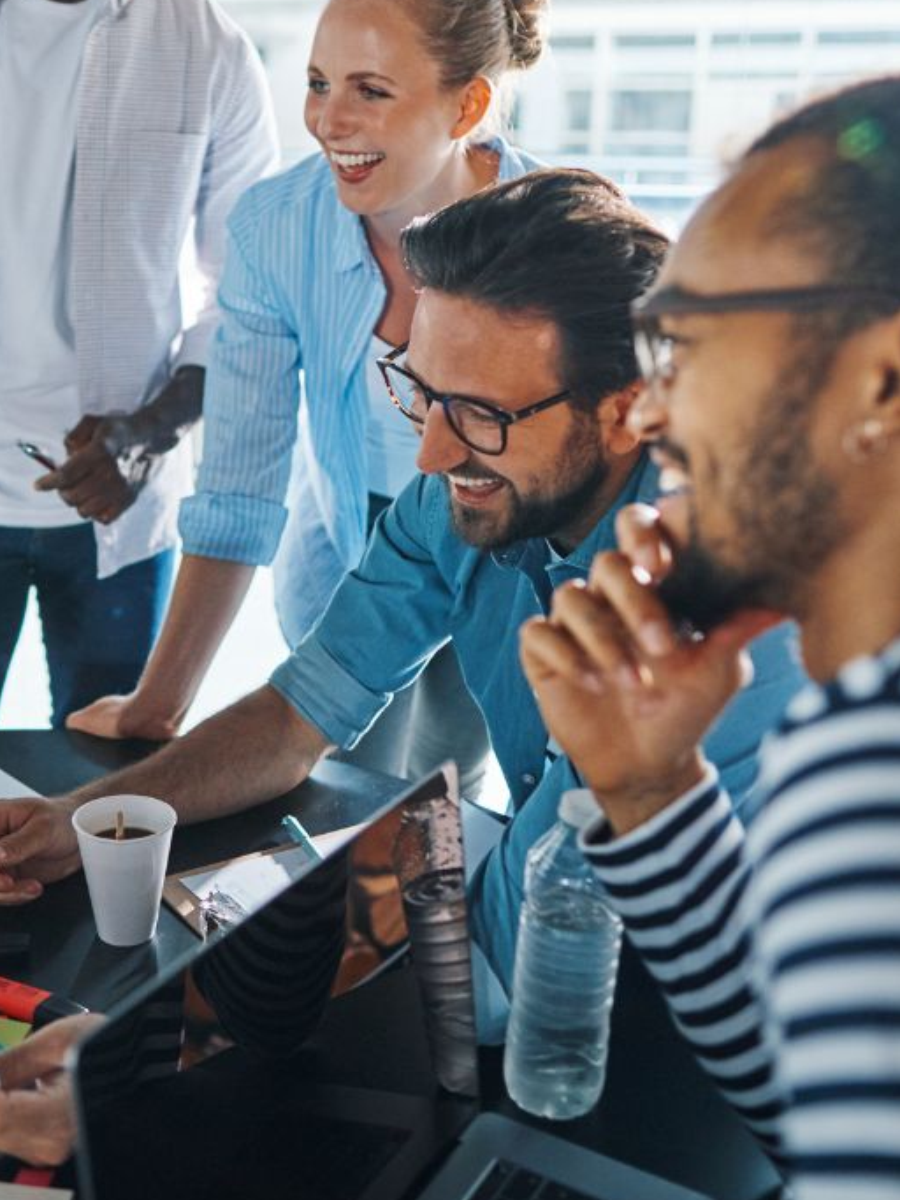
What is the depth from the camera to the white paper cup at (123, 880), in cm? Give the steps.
Opposite edges: (123, 794), (123, 947)
True size parallel to the image plane: about 12.8 cm
Size in the image = 947 - 794 = 153 px
Focal length: about 1400 px
Depth = focal length * true size / size in the image = 1400 * 12.8 / 153 = 117.1 cm
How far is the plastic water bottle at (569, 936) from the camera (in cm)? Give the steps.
Opposite edges: (586, 790), (548, 1120)
True size parallel to the image plane: about 23.7 cm
Size in the image = sqrt((586 - 548)^2 + (1120 - 790)^2) = 332 px
Depth = focal length * true size / size in the image = 1400 * 23.7 / 332 = 99.9 cm
